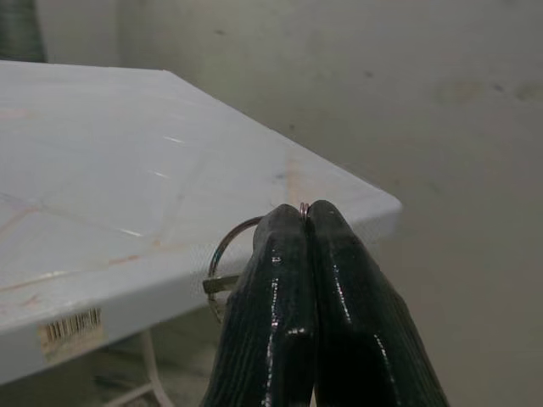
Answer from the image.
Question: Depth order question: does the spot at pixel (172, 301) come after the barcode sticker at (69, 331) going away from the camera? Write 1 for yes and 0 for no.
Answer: 1

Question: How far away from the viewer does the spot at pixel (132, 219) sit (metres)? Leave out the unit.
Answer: 0.296

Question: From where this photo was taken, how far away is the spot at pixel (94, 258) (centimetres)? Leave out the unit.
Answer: 24.6

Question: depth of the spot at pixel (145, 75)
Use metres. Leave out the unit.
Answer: 0.846

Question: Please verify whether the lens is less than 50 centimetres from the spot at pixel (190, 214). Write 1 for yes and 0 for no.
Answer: 1

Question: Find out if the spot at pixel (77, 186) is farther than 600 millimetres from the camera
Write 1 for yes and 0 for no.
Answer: 0

